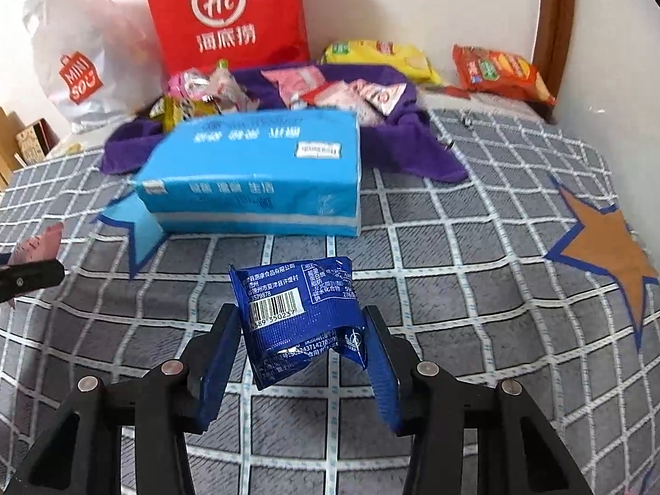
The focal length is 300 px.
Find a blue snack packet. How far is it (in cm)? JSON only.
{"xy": [300, 309], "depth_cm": 11.0}
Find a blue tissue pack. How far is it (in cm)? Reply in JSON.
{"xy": [274, 171], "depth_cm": 16.7}
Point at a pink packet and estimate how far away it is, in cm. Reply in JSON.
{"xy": [338, 95], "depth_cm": 26.1}
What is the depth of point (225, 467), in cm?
11.1
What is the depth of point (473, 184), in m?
0.215
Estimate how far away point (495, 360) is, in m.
0.125
